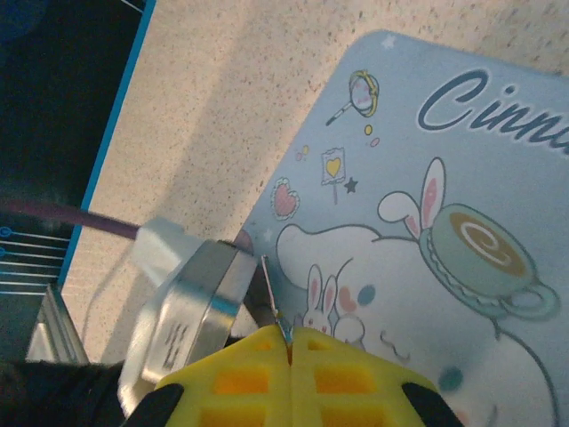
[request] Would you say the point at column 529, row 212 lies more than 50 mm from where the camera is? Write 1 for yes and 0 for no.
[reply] 1
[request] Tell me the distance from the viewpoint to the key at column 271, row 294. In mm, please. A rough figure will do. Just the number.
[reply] 145
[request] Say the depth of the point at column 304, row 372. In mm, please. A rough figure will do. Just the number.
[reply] 68
